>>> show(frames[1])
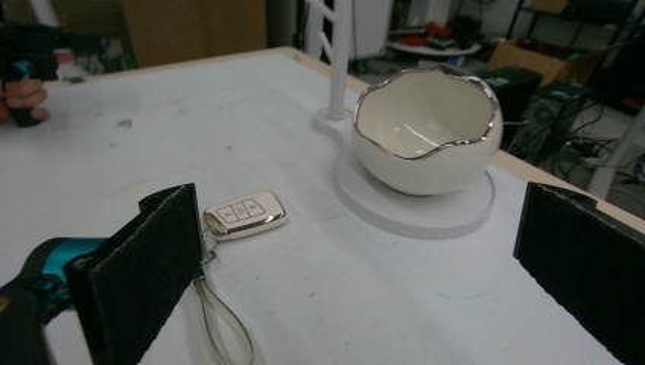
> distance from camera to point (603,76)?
Approximately 2203mm.
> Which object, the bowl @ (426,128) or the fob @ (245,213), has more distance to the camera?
The bowl.
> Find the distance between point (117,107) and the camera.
Approximately 470mm.
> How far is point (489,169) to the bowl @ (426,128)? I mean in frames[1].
Approximately 100mm.
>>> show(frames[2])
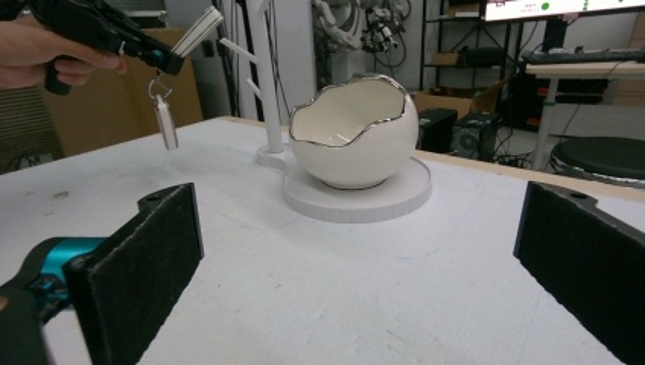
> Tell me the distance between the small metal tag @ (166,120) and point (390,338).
Approximately 346mm.
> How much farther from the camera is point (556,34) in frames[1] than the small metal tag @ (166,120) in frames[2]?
2192mm.
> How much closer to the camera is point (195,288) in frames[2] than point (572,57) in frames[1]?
1874mm.
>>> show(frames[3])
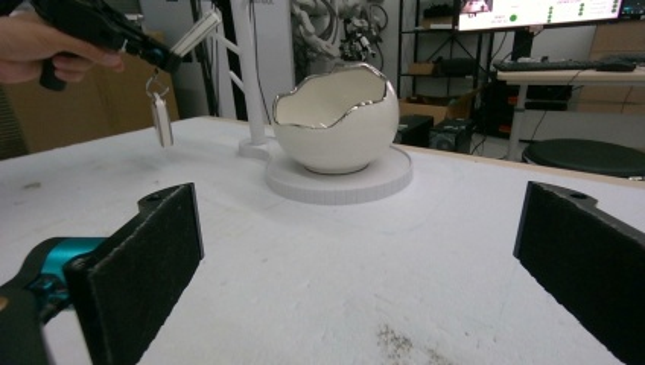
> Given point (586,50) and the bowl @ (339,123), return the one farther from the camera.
Point (586,50).
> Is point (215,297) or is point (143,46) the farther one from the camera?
Point (143,46).
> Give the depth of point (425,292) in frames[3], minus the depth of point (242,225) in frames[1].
-80mm.
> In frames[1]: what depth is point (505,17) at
Approximately 2836mm.
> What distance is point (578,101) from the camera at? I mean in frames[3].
Approximately 1710mm.
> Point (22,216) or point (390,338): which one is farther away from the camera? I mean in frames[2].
Point (22,216).
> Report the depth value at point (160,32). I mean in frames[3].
Approximately 2140mm.
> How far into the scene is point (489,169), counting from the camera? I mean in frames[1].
Approximately 389mm.
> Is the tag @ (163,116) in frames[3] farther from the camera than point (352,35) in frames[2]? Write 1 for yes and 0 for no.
0
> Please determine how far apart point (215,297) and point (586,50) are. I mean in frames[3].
Approximately 3117mm.
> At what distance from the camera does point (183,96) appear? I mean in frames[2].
Approximately 2037mm.
